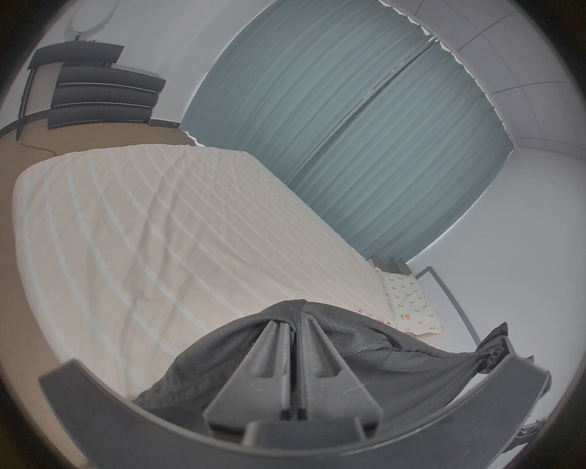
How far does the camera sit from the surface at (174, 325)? 22.5 cm
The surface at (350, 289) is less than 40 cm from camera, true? No
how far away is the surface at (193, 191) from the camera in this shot 49.8 cm
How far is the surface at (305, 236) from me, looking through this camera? 87.8 cm
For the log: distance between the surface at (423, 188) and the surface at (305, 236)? 143.3 cm
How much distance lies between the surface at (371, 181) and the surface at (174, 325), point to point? 171.0 cm
